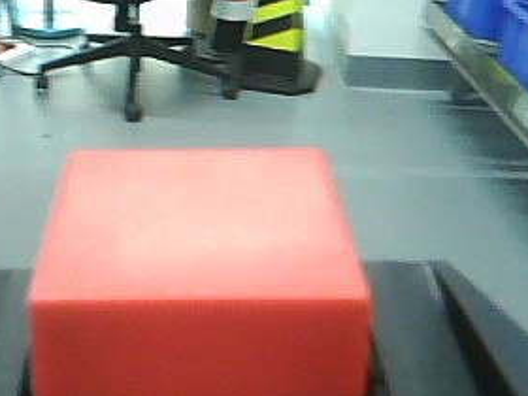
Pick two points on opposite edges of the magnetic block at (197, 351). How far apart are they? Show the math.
Real size ≈ 3.3 cm
Edge pixels: (33, 351), (368, 351)
Size in the image = 368 - 33 = 335 px
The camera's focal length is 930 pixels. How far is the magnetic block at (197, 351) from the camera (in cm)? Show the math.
Distance = focal length × real size / size in the image = 930 × 3.3 / 335 = 9.2 cm
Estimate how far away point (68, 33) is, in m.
3.749
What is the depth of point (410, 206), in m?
2.433
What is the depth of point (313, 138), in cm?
284.0
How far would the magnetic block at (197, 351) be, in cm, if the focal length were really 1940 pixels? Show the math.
Distance = focal length × real size / size in the image = 1940 × 3.3 / 335 = 19.1 cm
